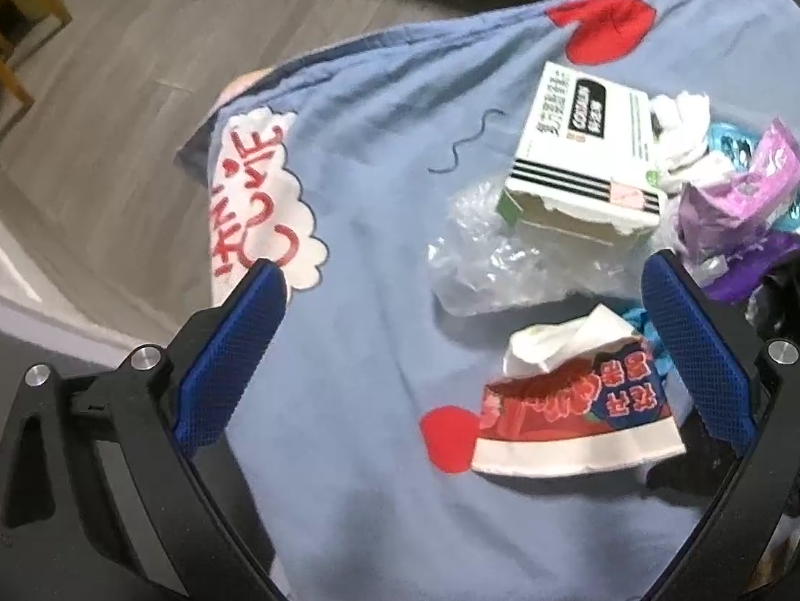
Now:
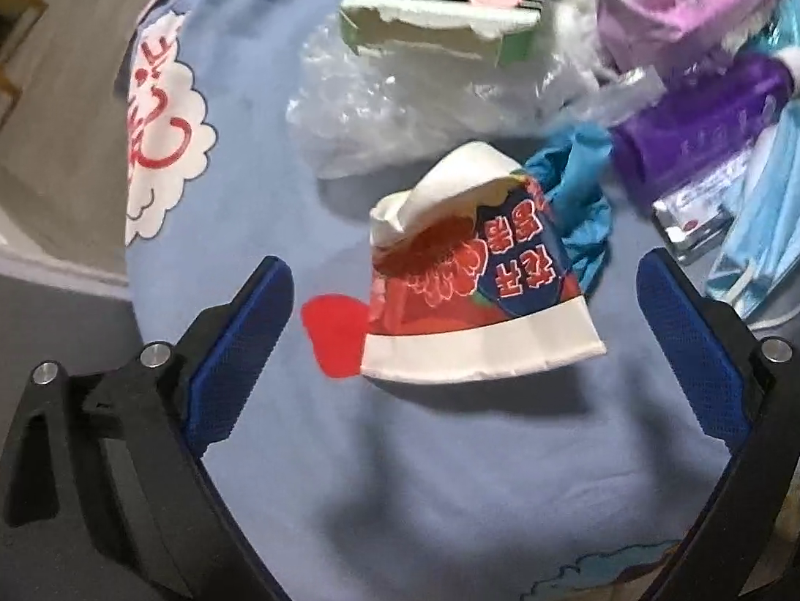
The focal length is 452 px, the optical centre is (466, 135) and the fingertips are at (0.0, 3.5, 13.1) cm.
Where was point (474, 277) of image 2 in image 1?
[588, 401]
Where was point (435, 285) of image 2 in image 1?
[554, 406]
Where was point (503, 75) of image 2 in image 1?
[625, 257]
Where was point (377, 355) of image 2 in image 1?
[489, 455]
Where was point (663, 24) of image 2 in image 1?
[727, 214]
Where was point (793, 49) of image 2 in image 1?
out of view
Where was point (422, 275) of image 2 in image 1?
[542, 398]
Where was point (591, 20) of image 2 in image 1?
[675, 205]
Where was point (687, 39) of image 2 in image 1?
[742, 226]
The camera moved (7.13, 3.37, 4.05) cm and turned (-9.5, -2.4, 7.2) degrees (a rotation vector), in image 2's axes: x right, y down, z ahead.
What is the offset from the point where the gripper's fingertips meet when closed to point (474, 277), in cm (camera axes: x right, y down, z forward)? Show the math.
Same point in image 1: (588, 401)
Lens distortion: too large to triangulate
Depth by eye ≈ 14.2 cm
Right of the camera = (x − centre x) × depth ÷ focal length = (474 − 466) × 14.2 ÷ 452 = 0.3 cm
Down from the camera = (y − centre y) × depth ÷ focal length = (277 − 135) × 14.2 ÷ 452 = 4.5 cm
Offset = (right, down, depth) − fingertips = (0.3, 4.5, 14.2) − (0.0, 3.5, 13.1) = (0.3, 1.0, 1.1) cm
Between the fingers? maybe
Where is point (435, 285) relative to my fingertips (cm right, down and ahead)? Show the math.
Same point in image 1: (554, 406)
Lens distortion: too large to triangulate
Depth by eye ≈ 14.9 cm
Right of the camera ≈ -1.0 cm
Down from the camera ≈ 5.1 cm
Offset = (right, down, depth) − fingertips = (-1.0, 5.1, 14.9) − (0.0, 3.5, 13.1) = (-1.0, 1.6, 1.8) cm
Between the fingers? no
